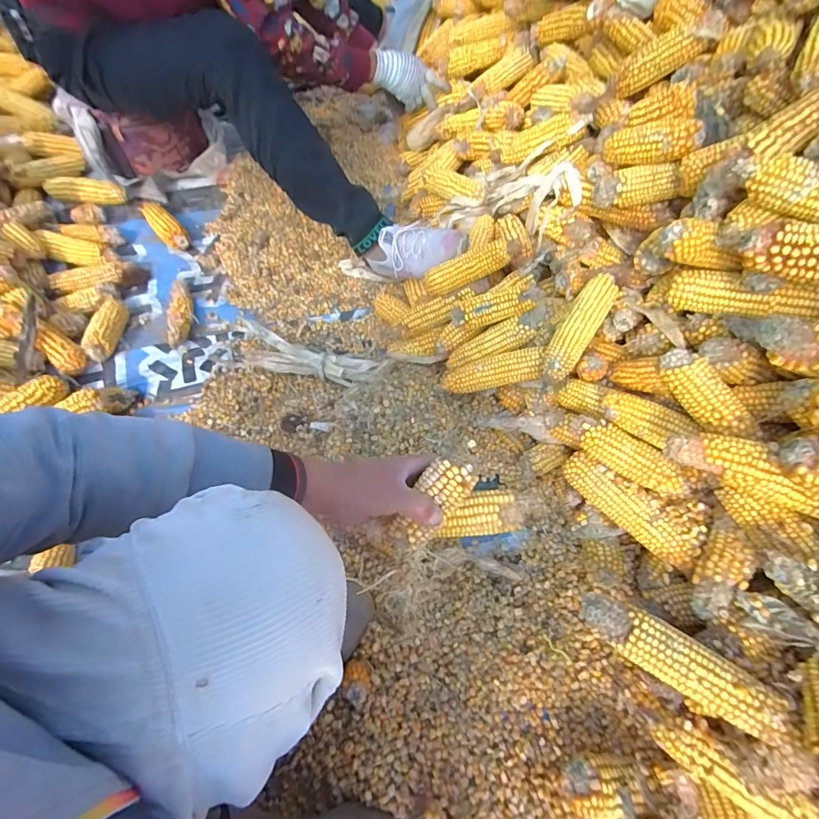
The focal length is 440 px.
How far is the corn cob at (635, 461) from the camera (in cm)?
54.9
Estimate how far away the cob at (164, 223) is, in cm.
95.0
